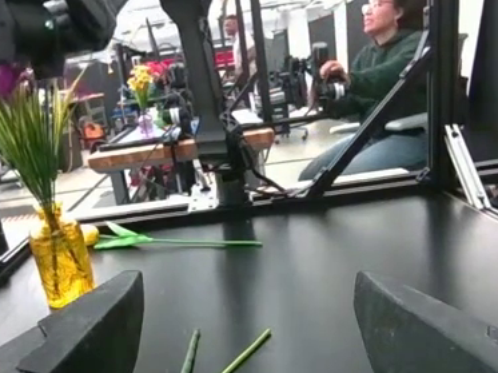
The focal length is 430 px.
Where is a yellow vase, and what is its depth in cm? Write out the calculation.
Pixel: (59, 252)
Opposite edges: (36, 262), (86, 246)
Size in pixels = sqrt((86 - 36)**2 + (262 - 246)**2) = 52 px
Real size ~ 6.0 cm
Distance = focal length * real size / size in pixels = 430 * 6.0 / 52 = 49.6 cm
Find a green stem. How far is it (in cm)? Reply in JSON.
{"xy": [249, 352], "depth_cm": 39.8}
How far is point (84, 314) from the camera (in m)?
0.08
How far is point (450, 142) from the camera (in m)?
0.70
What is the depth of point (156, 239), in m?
0.70
